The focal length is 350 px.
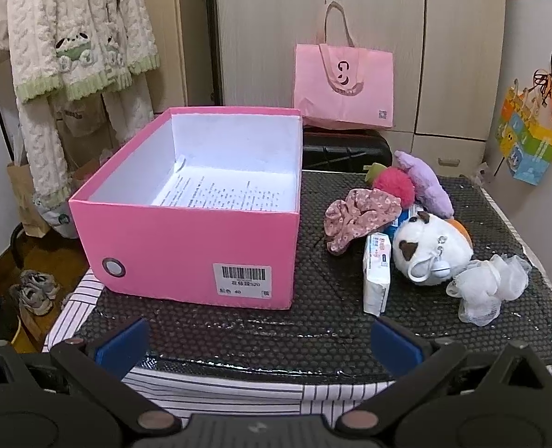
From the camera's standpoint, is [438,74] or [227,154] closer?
[227,154]

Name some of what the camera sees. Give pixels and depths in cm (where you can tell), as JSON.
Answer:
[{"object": "white mesh pouf", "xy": [486, 289]}, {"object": "tissue pack", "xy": [378, 273], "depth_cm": 30.8}, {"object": "striped cloth", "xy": [205, 389], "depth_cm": 25.0}, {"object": "white plush toy", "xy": [429, 251], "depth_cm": 31.6}, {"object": "purple plush", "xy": [428, 183], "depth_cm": 43.0}, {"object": "open pink box", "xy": [185, 249], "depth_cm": 28.4}]

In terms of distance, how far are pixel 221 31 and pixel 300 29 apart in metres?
0.257

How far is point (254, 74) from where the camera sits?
109.7 cm

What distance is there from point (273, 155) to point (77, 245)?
1.288 metres

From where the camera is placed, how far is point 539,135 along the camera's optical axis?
2.434 ft

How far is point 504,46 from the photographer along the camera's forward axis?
98.7cm

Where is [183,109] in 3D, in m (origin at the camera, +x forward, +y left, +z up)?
(0.497, 0.138, 0.176)

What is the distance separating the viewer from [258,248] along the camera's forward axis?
27.6cm

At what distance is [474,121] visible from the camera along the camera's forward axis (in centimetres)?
116.0

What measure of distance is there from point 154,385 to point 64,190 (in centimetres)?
88.7

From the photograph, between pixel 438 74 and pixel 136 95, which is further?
pixel 136 95

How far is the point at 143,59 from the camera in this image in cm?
101.6

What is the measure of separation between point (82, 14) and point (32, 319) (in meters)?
1.069

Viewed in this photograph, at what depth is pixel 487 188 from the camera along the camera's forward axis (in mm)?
1195

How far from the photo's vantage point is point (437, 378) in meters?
0.070

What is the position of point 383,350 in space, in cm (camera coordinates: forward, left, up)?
(12.1, -4.1, -4.7)
